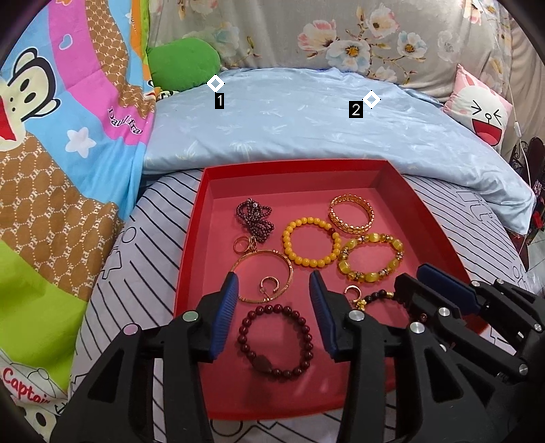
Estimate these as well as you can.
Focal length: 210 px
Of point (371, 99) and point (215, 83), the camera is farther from point (215, 83).
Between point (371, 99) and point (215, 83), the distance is 57.2 cm.
